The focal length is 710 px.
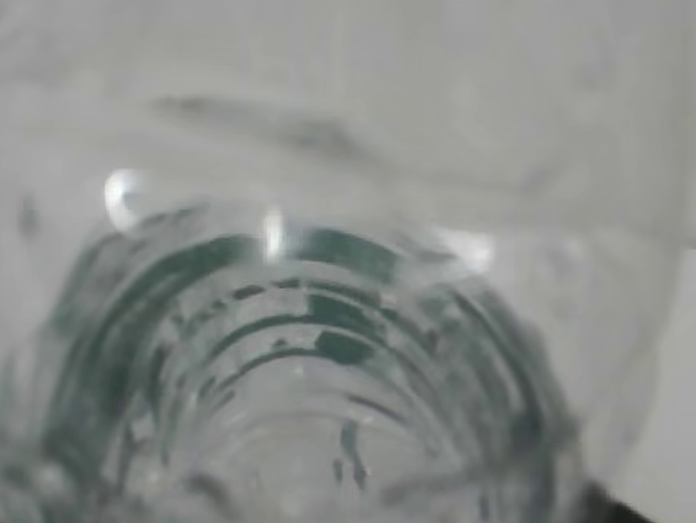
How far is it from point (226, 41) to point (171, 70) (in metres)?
0.031

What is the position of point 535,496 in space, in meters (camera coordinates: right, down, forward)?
(0.021, 0.027, 0.084)

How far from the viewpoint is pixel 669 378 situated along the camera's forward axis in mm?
300

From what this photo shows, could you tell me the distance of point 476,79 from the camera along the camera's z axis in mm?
358

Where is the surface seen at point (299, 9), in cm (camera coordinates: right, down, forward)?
(-2.4, -12.1, 34.3)

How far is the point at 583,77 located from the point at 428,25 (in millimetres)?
83

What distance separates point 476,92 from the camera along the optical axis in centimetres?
36.1

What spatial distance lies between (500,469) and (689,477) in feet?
0.650

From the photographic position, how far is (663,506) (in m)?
0.244

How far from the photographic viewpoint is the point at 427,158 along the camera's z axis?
0.364 meters

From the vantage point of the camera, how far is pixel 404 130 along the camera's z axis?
36.2cm

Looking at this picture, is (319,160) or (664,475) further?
(319,160)

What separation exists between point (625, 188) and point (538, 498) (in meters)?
0.328

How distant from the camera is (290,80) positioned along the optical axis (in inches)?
13.89

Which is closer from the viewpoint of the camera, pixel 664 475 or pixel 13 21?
pixel 664 475

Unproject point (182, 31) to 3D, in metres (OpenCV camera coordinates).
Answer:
(-0.081, -0.113, 0.348)

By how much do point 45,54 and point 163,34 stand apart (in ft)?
0.193

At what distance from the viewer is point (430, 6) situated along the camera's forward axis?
13.48 inches

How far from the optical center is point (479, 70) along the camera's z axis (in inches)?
14.06
